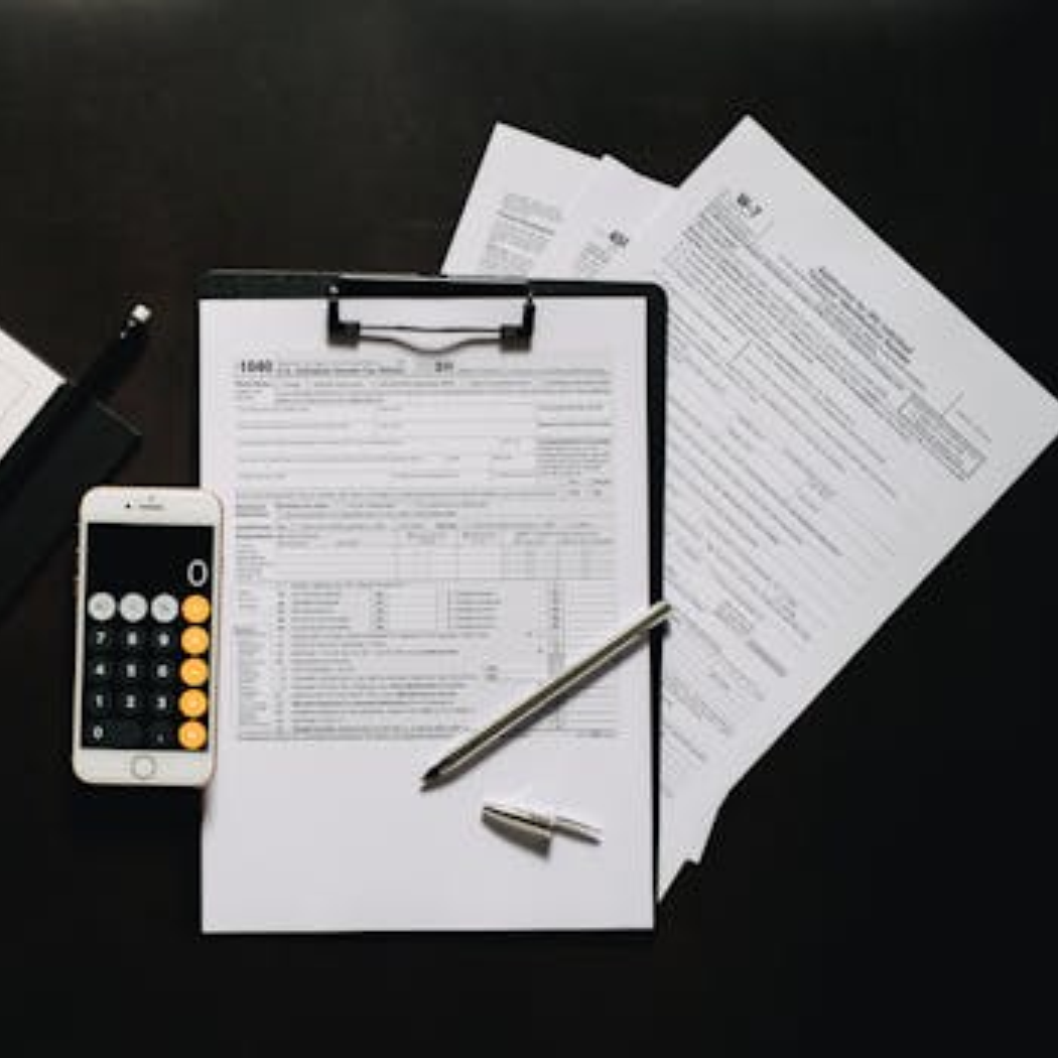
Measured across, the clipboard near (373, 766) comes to 188 mm.
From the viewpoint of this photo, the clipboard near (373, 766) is 937 mm away.
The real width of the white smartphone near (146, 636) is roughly 64 mm.
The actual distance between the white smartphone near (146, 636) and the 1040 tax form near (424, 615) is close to 131 mm.
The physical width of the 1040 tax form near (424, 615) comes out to 192 mm.
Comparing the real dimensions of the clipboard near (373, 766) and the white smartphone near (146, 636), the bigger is the clipboard.
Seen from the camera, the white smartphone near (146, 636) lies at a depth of 926 mm.
